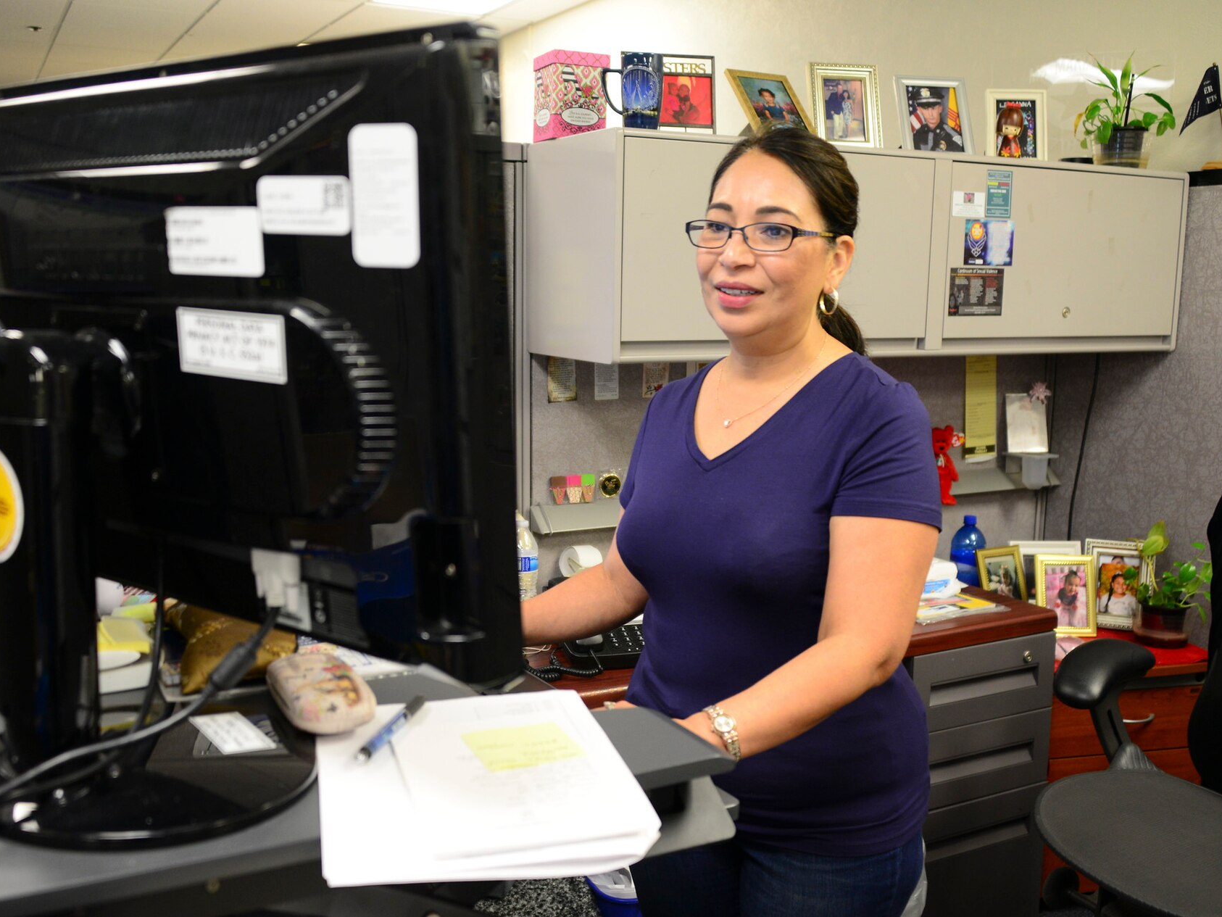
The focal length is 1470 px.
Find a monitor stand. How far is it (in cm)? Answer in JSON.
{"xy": [150, 786], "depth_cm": 96.3}
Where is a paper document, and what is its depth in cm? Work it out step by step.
Location: (479, 795)
Opposite edges: (319, 804), (638, 786)
Span in the image = √((638 − 319)² + (804 − 786)²) = 320 px
Actual span ≈ 20.8 cm
Depth = focal length × actual span ÷ span in the image = 1470 × 20.8 ÷ 320 = 95.5 cm
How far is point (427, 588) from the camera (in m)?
0.931
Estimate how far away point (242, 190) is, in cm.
91.9
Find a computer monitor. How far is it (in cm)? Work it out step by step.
Location: (234, 351)
Opposite edges: (43, 839), (286, 50)
Span in the image = √((286 − 43)² + (839 − 50)²) = 826 px
Actual span ≈ 53.0 cm
Depth = focal length × actual span ÷ span in the image = 1470 × 53.0 ÷ 826 = 94.3 cm
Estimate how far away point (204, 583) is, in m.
1.027
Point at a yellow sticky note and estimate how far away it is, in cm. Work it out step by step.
Location: (521, 746)
Opposite edges: (466, 746), (580, 746)
Span in the image = 580 − 466 = 114 px
Actual span ≈ 8.0 cm
Depth = focal length × actual span ÷ span in the image = 1470 × 8.0 ÷ 114 = 103.2 cm
